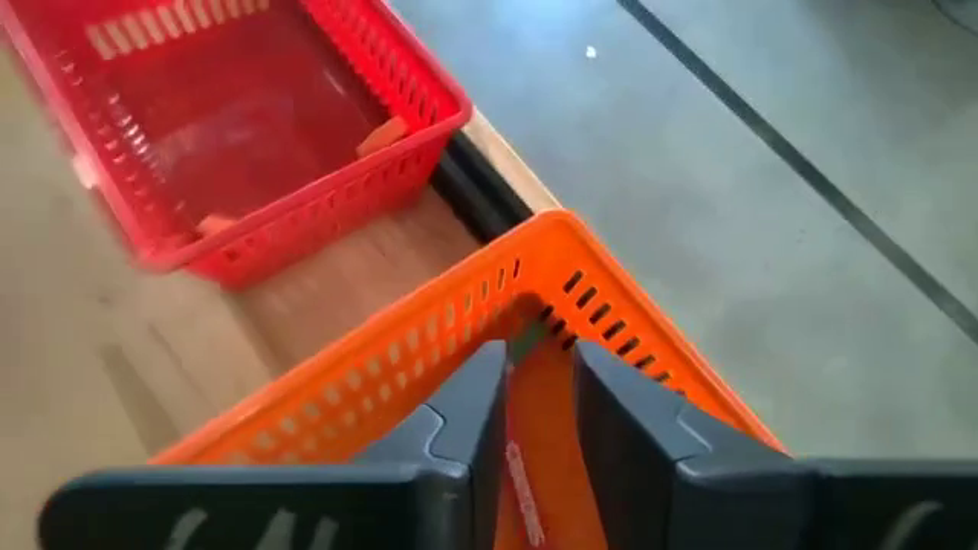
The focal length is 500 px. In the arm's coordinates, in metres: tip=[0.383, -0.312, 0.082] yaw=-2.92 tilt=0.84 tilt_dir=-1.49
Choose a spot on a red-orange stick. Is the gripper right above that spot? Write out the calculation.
Red-orange stick: pixel (517, 474)
Spot straight below the gripper: (491, 427)
Offset right in the image ≈ 0.009 m
Offset up in the image ≈ -0.016 m
Image right, in the arm's axes = (cos(yaw), sin(yaw)) = (cos(-2.92), sin(-2.92)) = (-0.976, -0.220)
Image up, in the arm's axes = (-sin(yaw), cos(yaw)) = (0.220, -0.976)
Move = offset right × image right + offset up × image up = 0.009 × (-0.976, -0.220) + (-0.016) × (0.220, -0.976) = (-0.012, 0.014) m
New position = tip + move = (0.383, -0.312) + (-0.012, 0.014) = (0.371, -0.298) m
Distance to move = √((-0.012)² + 0.014²) = 0.018 m
Lined up (within 0.02 m)? 0.018 < 0.02, so yes
